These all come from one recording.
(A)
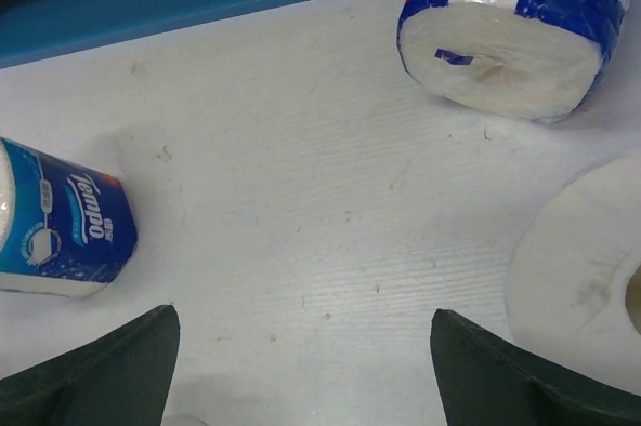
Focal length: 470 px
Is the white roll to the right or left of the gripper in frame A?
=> Left.
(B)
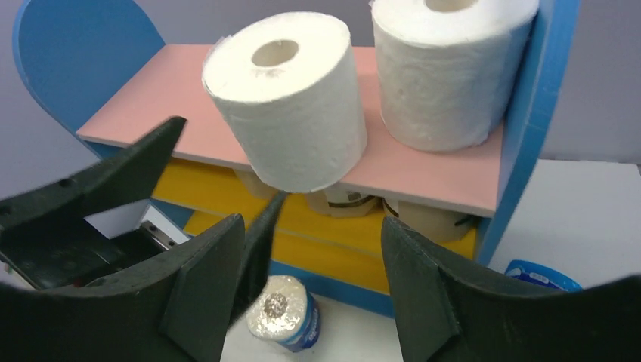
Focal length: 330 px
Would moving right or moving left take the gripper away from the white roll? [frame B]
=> Left.
